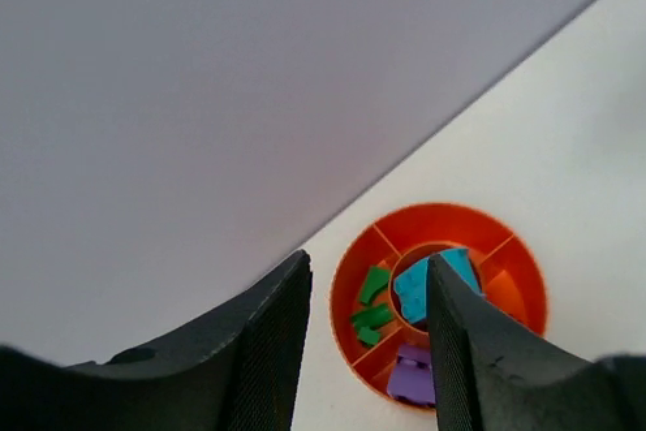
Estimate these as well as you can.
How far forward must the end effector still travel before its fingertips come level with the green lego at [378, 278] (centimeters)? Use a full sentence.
Looking down the gripper's axis, the fingertips are behind the green lego at [378, 278] by 12.9 cm.
